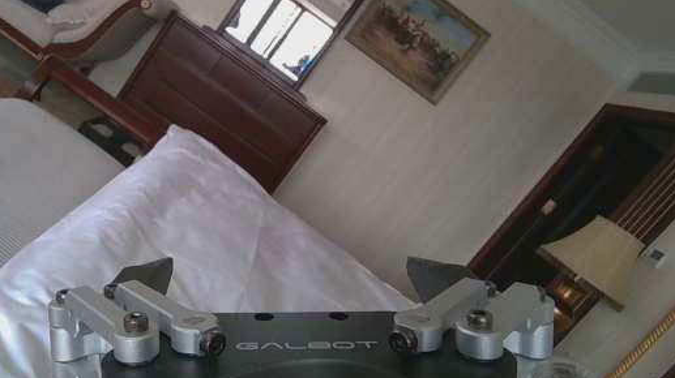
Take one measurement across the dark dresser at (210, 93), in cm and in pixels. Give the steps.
Real size ≈ 113.1 cm
Edges: (147, 52), (301, 153)
Size in the image = √((301 − 147)² + (153 − 52)²) = 184 px
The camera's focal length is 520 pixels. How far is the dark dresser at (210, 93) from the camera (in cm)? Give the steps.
Depth = focal length × real size ÷ size in the image = 520 × 113.1 ÷ 184 = 319.6 cm
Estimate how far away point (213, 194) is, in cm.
138.9
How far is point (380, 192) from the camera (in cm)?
375.4
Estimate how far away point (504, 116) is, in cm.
363.7
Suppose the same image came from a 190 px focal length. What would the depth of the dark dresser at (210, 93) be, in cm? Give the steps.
Depth = focal length × real size ÷ size in the image = 190 × 113.1 ÷ 184 = 116.8 cm
